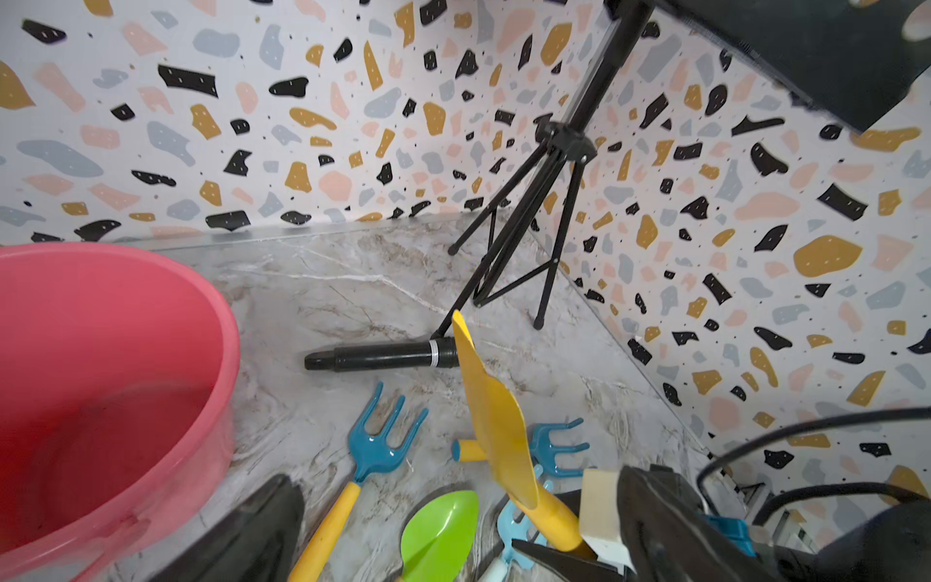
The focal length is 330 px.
Input: To point the jaws dead-on at the yellow shovel at (560, 532), how much should they move horizontally and vertically in the gripper's frame?
Output: Right: 0.062 m and down: 0.119 m
Input: how much distance between gripper fingers and the pink bucket at (121, 334)
Output: 0.375 m
Input: Need depth of the yellow shovel at (560, 532) from the camera.
Output: 0.200 m
